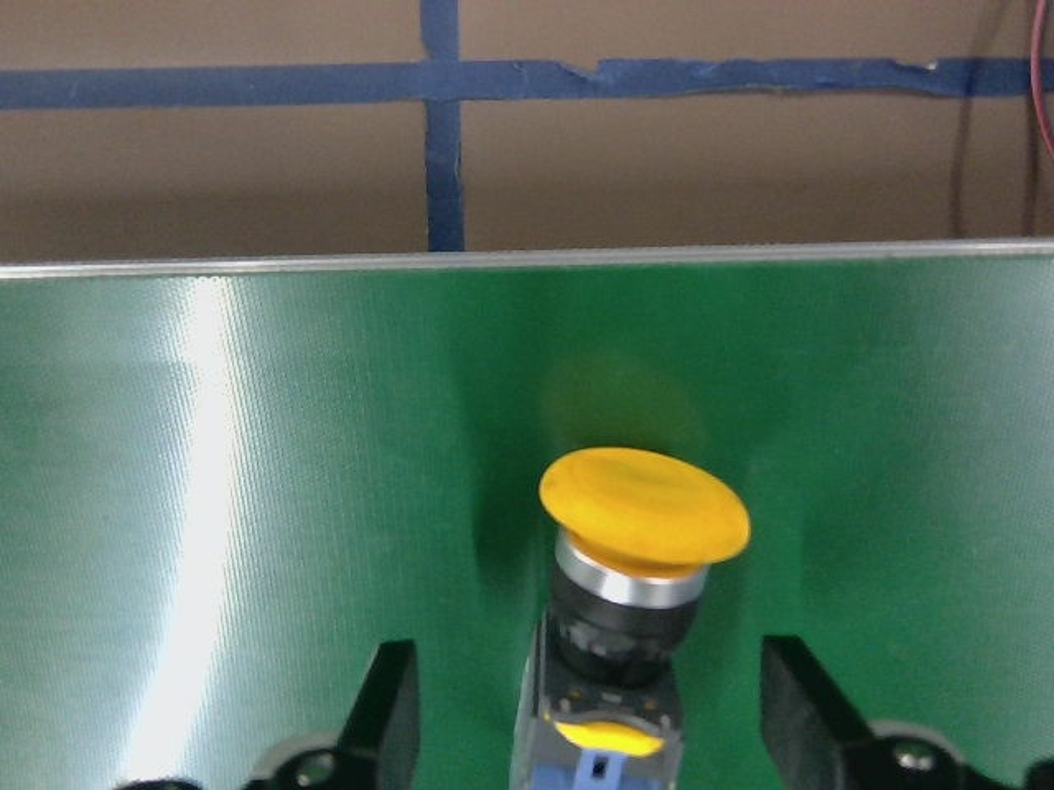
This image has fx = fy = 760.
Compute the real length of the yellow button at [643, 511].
~0.039 m.
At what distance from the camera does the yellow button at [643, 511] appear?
~0.144 m.
